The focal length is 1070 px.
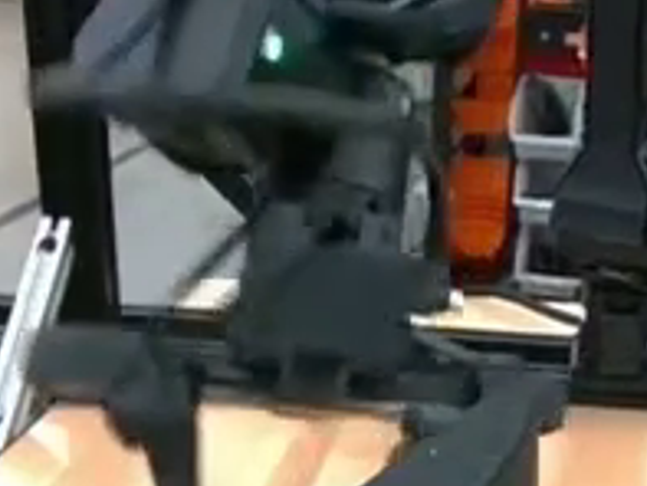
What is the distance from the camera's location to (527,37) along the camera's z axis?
95.59 inches

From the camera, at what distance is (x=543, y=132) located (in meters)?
2.379

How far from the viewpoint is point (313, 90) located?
36.3cm

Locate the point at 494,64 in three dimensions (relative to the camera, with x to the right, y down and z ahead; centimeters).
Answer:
(42.7, -44.6, 262.4)

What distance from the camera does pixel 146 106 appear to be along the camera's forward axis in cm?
34.3

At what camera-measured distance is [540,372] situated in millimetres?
721

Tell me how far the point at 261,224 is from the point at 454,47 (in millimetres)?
104

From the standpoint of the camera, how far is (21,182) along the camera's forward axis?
151.40 inches

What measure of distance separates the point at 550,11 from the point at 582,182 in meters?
1.826

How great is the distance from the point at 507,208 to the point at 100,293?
1.977m

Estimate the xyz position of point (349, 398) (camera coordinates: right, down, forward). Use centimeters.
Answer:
(1.1, 5.4, 37.5)

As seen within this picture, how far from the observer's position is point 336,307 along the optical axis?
350 millimetres

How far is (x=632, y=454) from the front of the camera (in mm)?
640

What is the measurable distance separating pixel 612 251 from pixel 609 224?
1.8 cm

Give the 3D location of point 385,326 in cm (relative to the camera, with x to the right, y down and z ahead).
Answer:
(2.2, 2.8, 35.6)

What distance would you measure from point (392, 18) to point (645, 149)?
312mm

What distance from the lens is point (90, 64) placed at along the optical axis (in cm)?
35.0
